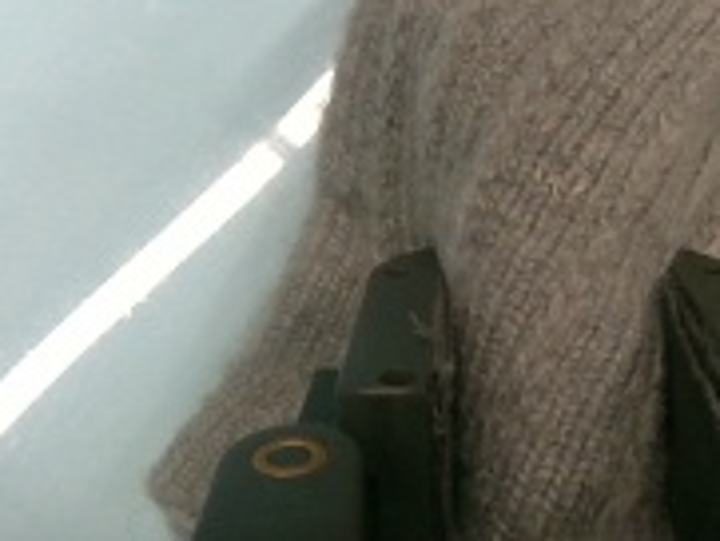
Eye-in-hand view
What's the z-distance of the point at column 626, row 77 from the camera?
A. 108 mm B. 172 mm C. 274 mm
A.
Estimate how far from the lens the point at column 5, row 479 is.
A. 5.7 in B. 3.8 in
A.
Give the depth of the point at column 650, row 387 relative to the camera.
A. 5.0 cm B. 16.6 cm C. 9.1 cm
C.
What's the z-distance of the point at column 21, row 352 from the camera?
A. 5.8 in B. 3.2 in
A.
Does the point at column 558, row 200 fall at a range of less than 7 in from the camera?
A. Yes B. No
A.
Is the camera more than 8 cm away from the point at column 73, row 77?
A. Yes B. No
A.
